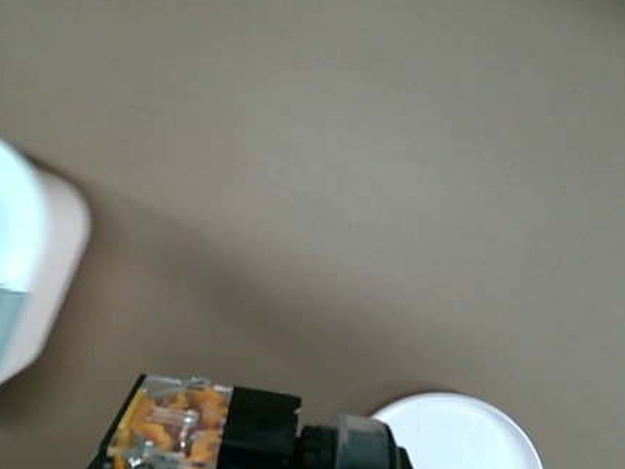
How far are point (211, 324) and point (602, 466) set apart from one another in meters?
0.382

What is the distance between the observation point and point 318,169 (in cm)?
50.4

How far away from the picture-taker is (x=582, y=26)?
49.3 cm

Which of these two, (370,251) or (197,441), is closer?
(197,441)

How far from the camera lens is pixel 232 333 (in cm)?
51.0

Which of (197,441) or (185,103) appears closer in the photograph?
(197,441)

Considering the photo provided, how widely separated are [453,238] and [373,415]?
175 millimetres

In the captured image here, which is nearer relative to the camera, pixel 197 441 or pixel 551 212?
pixel 197 441

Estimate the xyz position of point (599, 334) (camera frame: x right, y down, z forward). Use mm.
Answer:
(257, 90, 498)

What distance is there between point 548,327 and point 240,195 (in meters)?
0.302

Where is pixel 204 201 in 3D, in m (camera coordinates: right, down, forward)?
(-0.099, -0.030, 0.508)

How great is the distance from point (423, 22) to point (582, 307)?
0.289 m

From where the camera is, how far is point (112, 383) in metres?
0.516

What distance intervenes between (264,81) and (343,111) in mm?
76

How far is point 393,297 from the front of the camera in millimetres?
504

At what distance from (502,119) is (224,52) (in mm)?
253

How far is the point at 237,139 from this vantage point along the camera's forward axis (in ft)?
1.658

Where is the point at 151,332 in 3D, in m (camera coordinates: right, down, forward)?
(-0.152, 0.092, 0.513)

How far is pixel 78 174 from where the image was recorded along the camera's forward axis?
0.511 meters

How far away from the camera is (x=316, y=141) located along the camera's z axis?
0.503m

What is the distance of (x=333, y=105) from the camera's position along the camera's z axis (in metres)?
0.502
